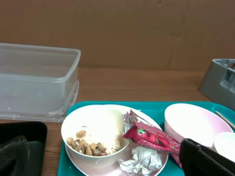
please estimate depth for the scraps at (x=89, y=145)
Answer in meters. 0.253
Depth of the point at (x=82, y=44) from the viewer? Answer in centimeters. 56.6
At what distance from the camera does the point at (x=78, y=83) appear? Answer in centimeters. 46.6
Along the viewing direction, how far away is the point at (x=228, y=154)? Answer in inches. 8.3
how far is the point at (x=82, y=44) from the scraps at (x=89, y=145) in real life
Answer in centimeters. 40.8
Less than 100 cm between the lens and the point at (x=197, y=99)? yes
